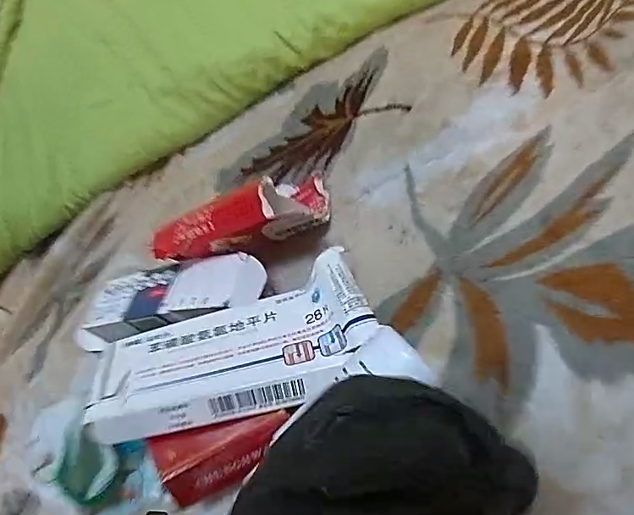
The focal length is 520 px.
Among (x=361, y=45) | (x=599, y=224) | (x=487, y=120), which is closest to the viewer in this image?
(x=599, y=224)

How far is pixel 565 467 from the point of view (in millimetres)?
132

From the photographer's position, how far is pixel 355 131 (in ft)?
1.01

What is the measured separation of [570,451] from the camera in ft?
0.44

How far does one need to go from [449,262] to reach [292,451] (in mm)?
113

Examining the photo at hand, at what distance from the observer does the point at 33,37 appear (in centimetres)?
46.6

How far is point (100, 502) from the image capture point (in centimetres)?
20.1

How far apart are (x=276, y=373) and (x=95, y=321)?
0.452ft

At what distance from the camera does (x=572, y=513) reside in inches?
4.77

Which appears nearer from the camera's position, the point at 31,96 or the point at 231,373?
the point at 231,373

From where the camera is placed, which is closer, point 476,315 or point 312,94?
point 476,315

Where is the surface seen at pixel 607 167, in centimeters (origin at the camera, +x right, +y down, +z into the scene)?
(11.5, -4.3, 18.6)

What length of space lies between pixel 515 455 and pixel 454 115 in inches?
7.50

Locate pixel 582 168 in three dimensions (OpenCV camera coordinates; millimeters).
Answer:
(108, -42, 194)

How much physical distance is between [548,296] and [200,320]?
0.14 m

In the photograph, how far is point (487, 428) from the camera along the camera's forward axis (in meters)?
0.12

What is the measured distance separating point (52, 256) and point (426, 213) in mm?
415

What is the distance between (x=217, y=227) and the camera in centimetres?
23.9

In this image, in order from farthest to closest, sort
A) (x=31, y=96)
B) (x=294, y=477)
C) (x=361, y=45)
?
(x=31, y=96) → (x=361, y=45) → (x=294, y=477)

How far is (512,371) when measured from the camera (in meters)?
0.16

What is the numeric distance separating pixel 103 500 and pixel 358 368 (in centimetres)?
13.4

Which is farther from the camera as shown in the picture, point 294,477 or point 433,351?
point 433,351

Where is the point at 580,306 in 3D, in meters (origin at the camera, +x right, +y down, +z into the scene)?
(0.089, 0.013, 0.161)
